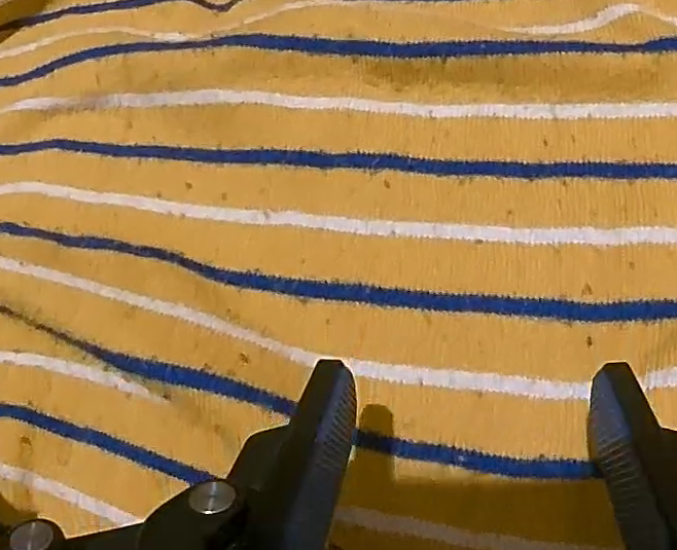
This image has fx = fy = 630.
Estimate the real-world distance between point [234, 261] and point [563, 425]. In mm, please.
My estimate is 102 mm.
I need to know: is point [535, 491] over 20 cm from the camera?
nope
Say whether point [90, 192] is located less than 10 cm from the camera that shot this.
nope
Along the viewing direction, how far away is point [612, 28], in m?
Approximately 0.172 m.
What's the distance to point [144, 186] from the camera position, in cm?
About 20.8 cm from the camera.
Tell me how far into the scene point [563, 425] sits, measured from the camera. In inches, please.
I'd estimate 5.5 in.
